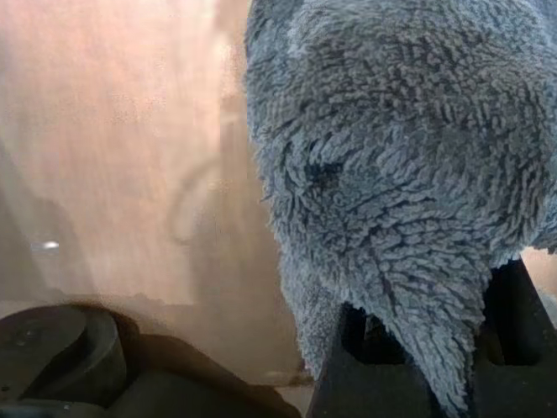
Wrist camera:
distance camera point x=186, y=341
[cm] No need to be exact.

About 56cm

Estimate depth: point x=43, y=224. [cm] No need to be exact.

About 54cm

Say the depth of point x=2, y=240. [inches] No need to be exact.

About 22in

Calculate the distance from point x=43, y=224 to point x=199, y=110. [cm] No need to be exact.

About 19cm

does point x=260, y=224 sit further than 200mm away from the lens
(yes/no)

Yes

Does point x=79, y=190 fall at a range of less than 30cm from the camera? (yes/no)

No

